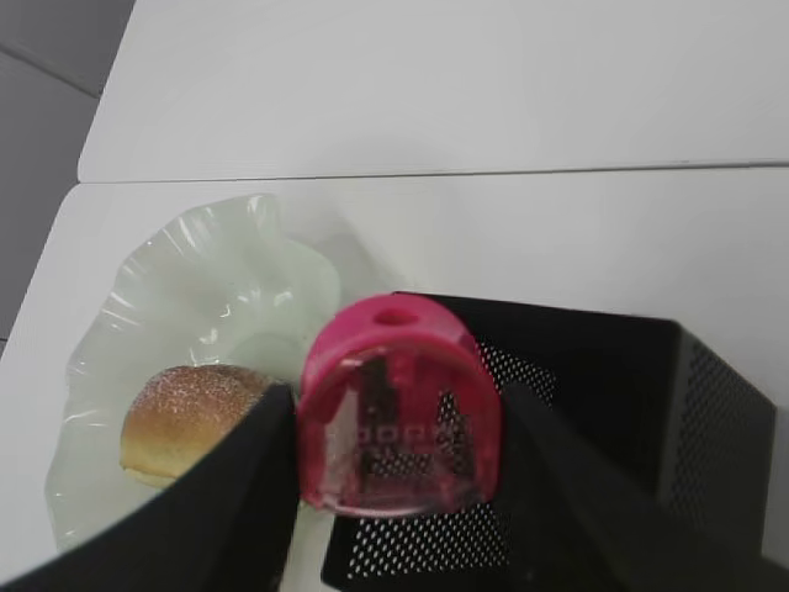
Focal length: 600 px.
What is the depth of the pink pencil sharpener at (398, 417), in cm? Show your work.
Physical size ≈ 4.1 cm
Endpoints: (398, 294), (398, 517)
Size in pixels = 517 − 294 = 223 px
Depth = focal length × physical size ÷ size in pixels = 600 × 4.1 ÷ 223 = 11.0 cm
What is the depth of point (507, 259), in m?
0.271
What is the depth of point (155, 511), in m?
0.074
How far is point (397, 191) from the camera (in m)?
0.328
